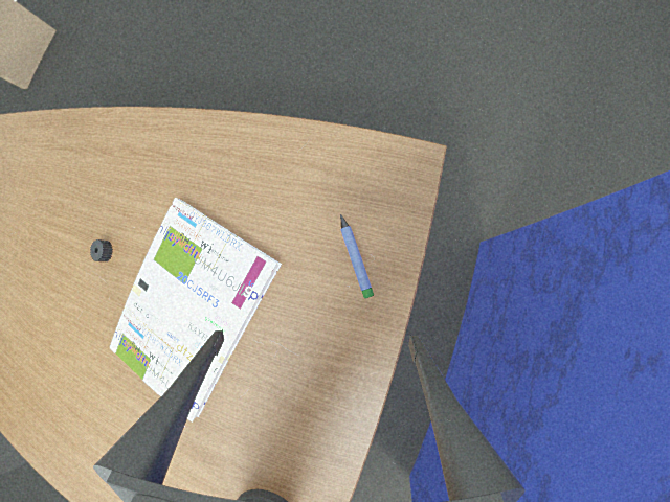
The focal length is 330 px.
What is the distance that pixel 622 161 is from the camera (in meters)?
0.926

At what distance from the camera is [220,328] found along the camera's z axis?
1.201 ft

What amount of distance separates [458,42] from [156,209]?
1217 millimetres

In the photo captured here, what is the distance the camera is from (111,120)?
1.447ft

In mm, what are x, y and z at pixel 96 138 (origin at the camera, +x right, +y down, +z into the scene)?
(-403, -190, 444)

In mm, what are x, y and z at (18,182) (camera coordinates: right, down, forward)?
(-685, -148, 481)

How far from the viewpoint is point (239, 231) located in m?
0.390

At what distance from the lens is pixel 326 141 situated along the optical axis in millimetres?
382

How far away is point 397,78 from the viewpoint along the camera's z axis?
3.526 feet

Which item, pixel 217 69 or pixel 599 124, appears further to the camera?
pixel 217 69

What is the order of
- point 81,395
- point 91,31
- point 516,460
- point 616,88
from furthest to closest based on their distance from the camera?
point 91,31 > point 616,88 > point 81,395 > point 516,460

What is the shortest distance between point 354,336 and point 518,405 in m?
0.343

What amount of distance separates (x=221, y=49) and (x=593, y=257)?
4.818 feet

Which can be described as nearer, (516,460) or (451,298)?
(516,460)

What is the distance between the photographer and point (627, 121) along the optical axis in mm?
927

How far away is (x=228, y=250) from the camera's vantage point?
37.1 cm

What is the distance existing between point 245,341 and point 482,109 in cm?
108.2
